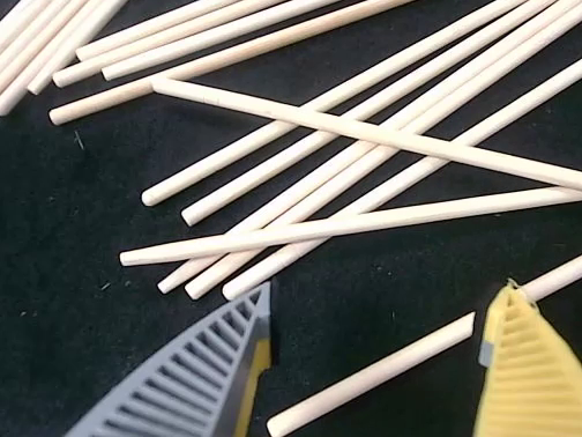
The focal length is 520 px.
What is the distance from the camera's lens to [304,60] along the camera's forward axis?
194 mm

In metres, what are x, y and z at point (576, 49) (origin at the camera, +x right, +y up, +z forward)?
(0.103, 0.061, 0.186)

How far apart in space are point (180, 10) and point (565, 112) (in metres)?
0.145

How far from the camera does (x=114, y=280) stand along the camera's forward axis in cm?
17.4

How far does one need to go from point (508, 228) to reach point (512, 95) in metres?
0.049

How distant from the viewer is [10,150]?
0.189 meters

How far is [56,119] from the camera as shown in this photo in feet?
0.622

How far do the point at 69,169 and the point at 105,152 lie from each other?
1.3 cm

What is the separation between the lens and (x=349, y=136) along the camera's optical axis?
0.182 meters

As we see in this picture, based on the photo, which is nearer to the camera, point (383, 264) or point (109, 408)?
point (109, 408)

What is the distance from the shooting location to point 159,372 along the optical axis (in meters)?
0.096

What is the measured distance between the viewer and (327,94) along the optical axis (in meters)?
0.186

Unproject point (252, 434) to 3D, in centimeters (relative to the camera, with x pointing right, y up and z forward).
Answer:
(-1.2, -6.6, 15.8)

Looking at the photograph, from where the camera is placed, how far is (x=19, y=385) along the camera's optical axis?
0.166m

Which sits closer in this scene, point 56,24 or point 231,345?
point 231,345

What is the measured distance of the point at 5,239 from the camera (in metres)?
0.180

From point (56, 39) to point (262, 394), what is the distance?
0.491 ft

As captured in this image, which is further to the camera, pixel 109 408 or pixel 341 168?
pixel 341 168

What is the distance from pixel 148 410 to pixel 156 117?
0.411 feet

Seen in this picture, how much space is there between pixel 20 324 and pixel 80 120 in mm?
72

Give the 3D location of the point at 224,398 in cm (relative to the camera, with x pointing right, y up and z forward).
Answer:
(-1.1, -3.1, 9.0)
